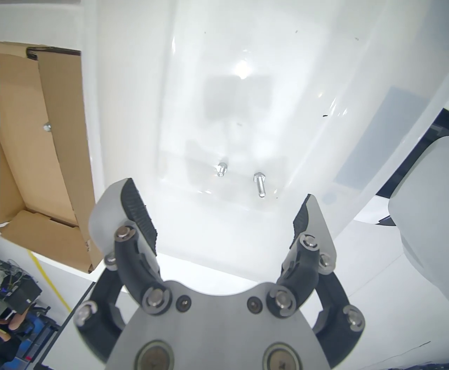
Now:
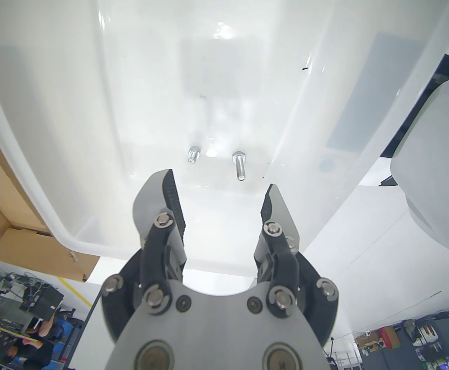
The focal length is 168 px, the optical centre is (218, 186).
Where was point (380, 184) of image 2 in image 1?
[378, 223]
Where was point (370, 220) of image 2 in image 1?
[365, 259]
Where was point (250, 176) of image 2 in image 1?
[268, 195]
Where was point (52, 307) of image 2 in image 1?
[28, 300]
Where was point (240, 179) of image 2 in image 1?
[261, 195]
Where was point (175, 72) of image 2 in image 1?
[221, 102]
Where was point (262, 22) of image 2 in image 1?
[297, 77]
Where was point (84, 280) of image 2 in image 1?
[89, 271]
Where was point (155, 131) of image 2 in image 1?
[192, 145]
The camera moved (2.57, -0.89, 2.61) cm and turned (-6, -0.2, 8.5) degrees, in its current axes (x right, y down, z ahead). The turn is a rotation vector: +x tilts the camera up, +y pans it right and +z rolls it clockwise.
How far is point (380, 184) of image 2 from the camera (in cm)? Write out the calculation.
Match in image 1: (378, 223)
Lens distortion: too large to triangulate
Estimated depth ≈ 61.6 cm
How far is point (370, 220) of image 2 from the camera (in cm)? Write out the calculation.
Match in image 1: (365, 259)
Lens distortion: too large to triangulate
Estimated depth ≈ 117.0 cm
